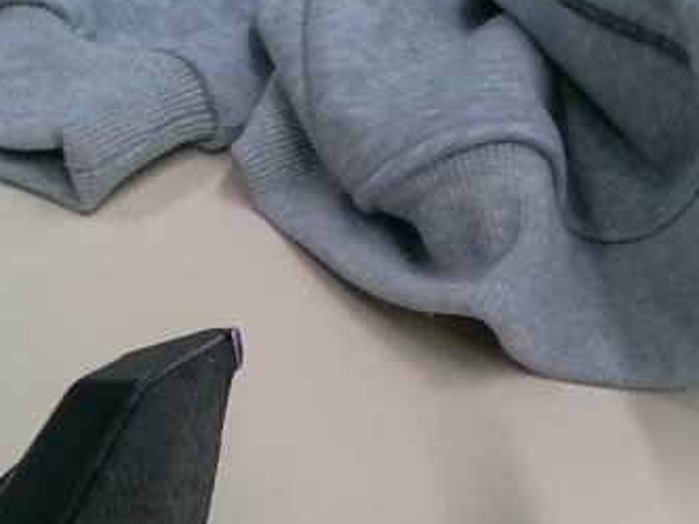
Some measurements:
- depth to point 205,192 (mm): 234
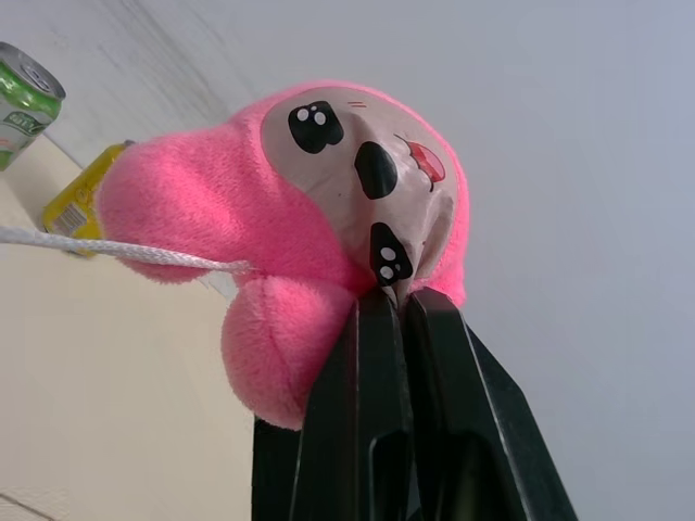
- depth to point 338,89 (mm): 108
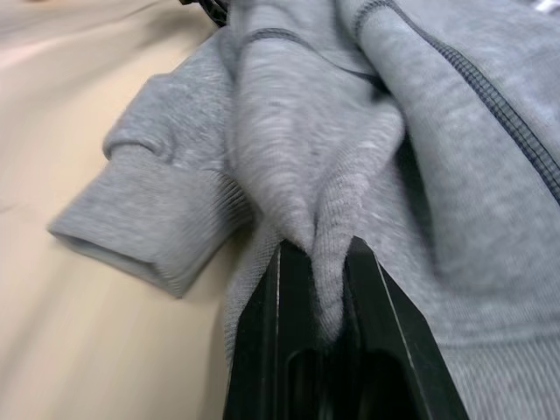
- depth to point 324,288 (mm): 70
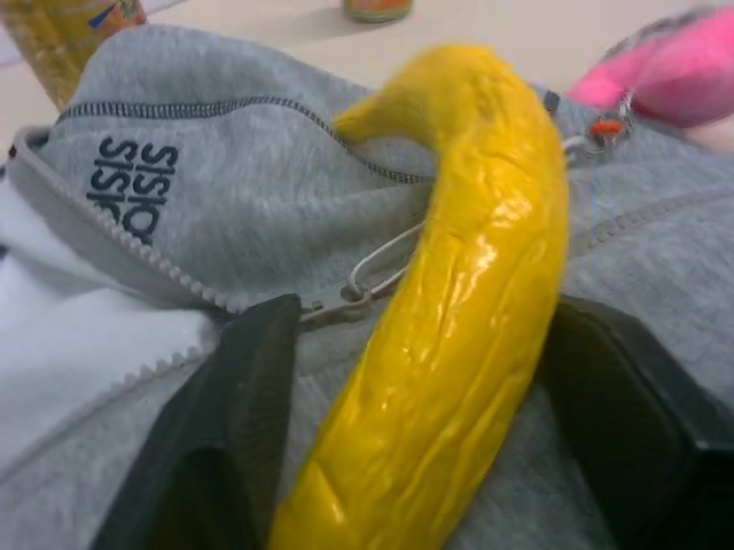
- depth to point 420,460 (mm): 66
